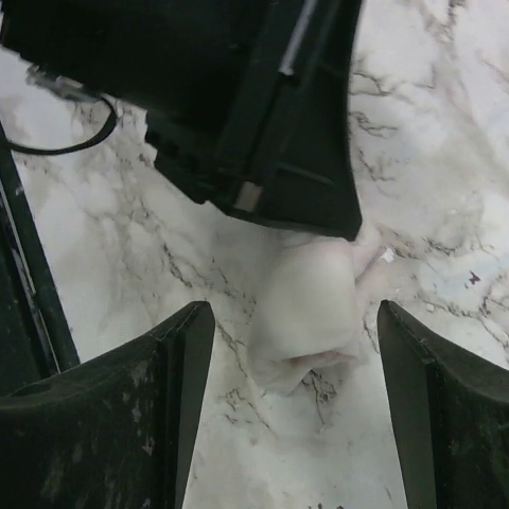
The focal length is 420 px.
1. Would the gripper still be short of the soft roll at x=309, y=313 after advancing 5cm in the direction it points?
No.
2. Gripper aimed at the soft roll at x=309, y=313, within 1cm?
No.
